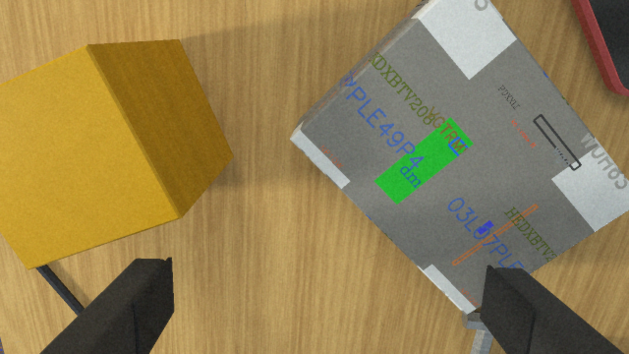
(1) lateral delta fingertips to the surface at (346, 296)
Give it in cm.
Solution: 1.1cm to the right
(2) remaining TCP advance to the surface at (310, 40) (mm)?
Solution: 36mm
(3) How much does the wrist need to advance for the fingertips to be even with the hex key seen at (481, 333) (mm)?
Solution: 41mm
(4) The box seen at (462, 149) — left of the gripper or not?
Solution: nope
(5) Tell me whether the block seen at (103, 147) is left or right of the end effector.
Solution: left
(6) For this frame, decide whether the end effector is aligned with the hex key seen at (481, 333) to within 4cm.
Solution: nope
